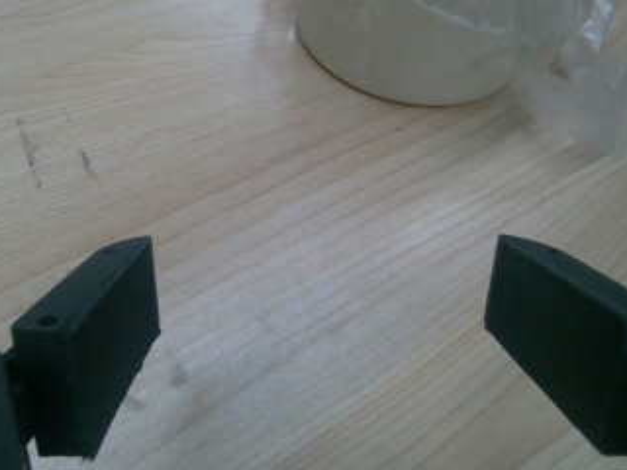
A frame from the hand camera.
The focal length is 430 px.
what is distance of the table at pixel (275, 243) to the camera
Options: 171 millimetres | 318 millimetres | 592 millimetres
171 millimetres
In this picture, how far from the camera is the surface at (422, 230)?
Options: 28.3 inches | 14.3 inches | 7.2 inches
7.2 inches
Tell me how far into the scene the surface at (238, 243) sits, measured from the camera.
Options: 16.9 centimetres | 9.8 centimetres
16.9 centimetres
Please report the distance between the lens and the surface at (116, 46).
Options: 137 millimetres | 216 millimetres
216 millimetres
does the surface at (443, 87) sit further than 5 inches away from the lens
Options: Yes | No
Yes
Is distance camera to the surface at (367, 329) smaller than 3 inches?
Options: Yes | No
No
